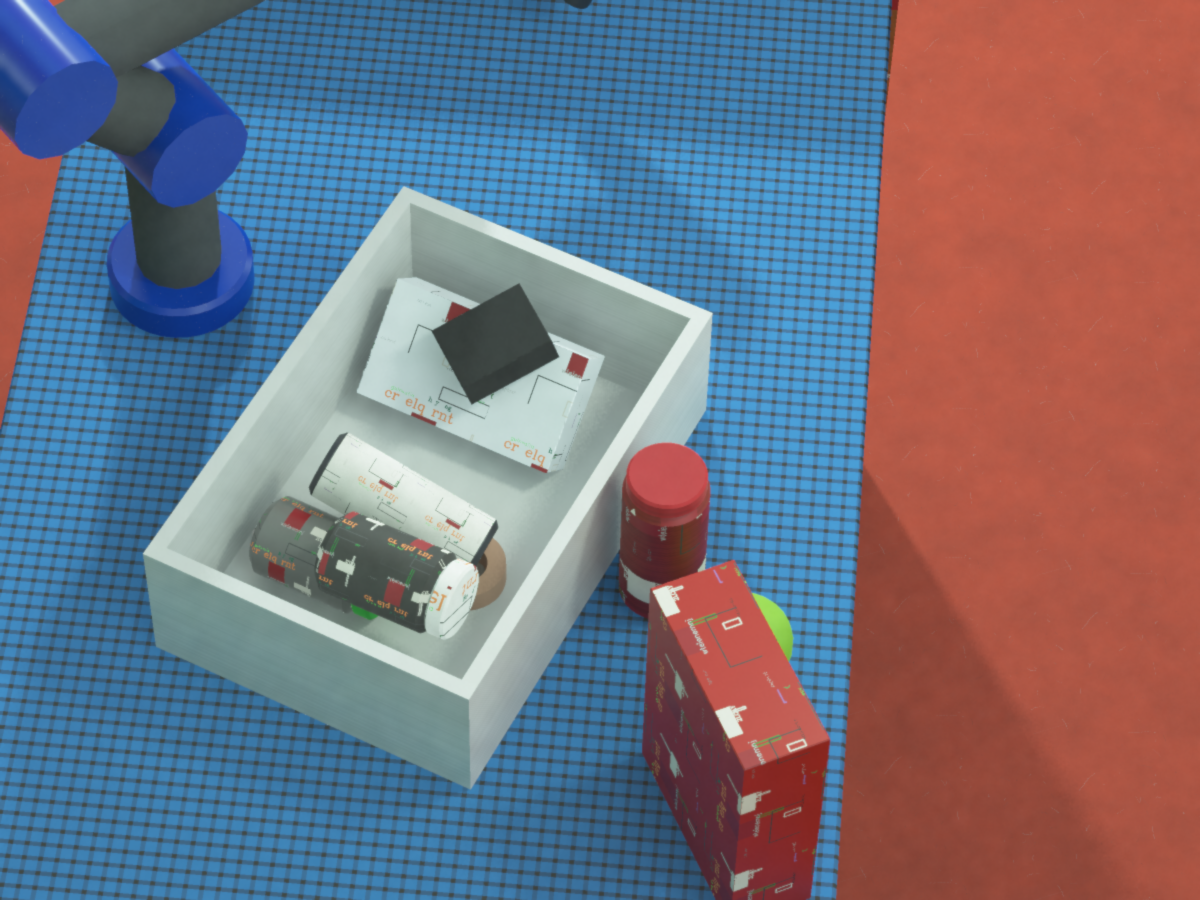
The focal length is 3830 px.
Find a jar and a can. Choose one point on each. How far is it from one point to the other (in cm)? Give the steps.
Jar: at (662, 521), depth ≈ 271.0 cm
Can: at (400, 499), depth ≈ 276.6 cm
Gap across the image ≈ 18.9 cm
Depth gap = 276.6 − 271.0 = 5.6 cm
Distance = √(gap across the image² + depth gap²) = √(18.9² + 5.6²) = 19.7 cm
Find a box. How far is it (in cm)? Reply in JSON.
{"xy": [437, 397], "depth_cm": 287.3}
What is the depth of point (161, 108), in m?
2.778
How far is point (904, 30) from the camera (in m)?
4.223
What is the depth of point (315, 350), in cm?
282.4
